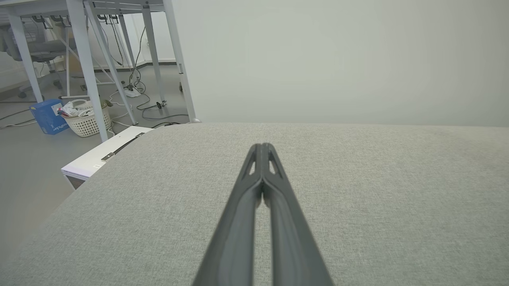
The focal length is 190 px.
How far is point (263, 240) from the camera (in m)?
0.221
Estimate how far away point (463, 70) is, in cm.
54.0
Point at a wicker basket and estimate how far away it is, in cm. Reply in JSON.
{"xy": [82, 124], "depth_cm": 116.7}
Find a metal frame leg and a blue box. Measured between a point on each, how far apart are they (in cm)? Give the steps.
Metal frame leg: pixel (90, 11), depth: about 98.3 cm
Blue box: pixel (52, 122), depth: about 124.7 cm
Offset in the image plane: about 75.9 cm
Depth offset = 124.7 - 98.3 = 26.4 cm
Total distance = sqrt(offset in the image plane^2 + depth offset^2) = sqrt(75.9^2 + 26.4^2) = 80.4 cm
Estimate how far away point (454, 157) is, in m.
0.325
